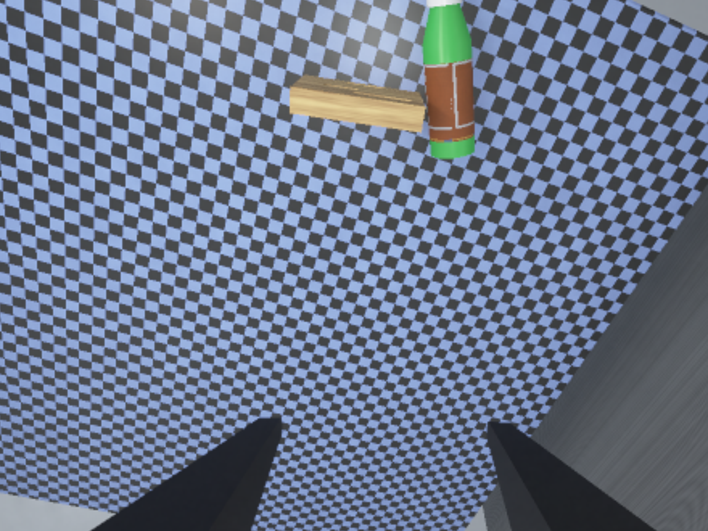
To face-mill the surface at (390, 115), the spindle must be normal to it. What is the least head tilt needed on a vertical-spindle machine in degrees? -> Roughly 0 deg
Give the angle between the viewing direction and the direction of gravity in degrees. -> Roughly 27 deg
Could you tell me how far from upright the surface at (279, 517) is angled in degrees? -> Roughly 90 deg
